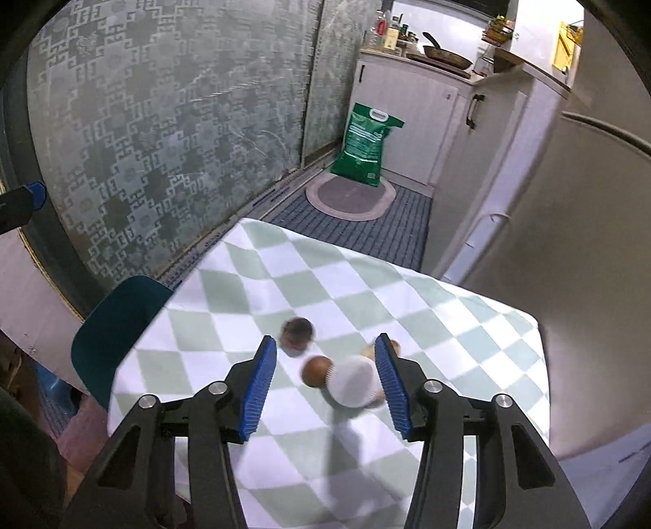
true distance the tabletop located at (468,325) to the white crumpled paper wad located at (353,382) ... 11.4 cm
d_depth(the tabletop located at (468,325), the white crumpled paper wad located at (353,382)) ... 4.9 cm
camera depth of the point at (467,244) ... 48.1 cm
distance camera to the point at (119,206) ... 35.1 cm
